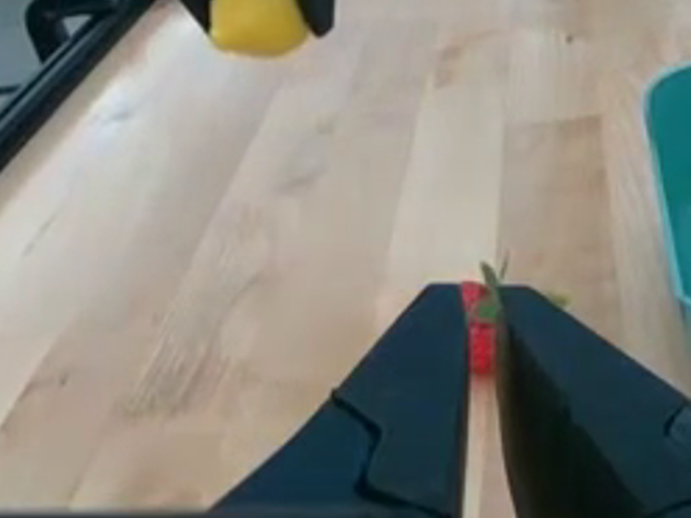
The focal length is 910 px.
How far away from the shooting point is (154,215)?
0.454 meters

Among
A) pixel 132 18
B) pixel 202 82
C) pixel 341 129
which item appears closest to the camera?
pixel 341 129

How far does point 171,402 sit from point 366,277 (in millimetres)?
91

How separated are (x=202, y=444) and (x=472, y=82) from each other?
0.260 m

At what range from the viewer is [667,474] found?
0.063 m

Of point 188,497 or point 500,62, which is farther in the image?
point 500,62

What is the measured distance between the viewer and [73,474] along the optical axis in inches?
12.85

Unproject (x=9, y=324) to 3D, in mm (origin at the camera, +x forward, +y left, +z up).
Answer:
(410, 147, -28)

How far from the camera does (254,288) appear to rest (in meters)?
0.387

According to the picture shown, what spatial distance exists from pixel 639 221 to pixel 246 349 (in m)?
0.164

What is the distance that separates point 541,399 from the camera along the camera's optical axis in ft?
0.274

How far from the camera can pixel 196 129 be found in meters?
0.520

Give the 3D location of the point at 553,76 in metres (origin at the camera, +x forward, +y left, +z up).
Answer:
(0.470, -0.111, 0.098)

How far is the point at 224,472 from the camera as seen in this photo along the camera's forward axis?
1.016ft

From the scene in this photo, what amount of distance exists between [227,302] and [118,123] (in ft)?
0.701

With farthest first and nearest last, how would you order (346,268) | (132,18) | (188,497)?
(132,18)
(346,268)
(188,497)

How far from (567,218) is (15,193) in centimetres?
30.8

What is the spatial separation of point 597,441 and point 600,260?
28.9 centimetres

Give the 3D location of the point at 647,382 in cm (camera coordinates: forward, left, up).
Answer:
(7.9, -2.7, -1.1)

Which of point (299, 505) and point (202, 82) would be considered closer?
point (299, 505)

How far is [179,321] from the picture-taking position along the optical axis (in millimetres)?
382

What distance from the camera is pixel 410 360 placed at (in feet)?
0.279

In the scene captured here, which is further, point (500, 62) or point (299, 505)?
point (500, 62)
